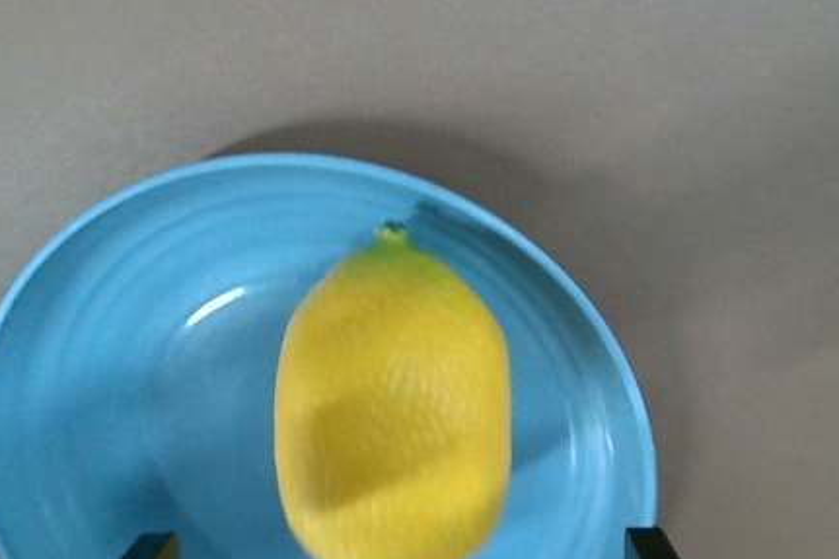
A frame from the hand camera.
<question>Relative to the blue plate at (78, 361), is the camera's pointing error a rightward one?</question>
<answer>yes</answer>
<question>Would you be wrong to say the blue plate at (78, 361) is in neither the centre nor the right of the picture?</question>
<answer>no</answer>
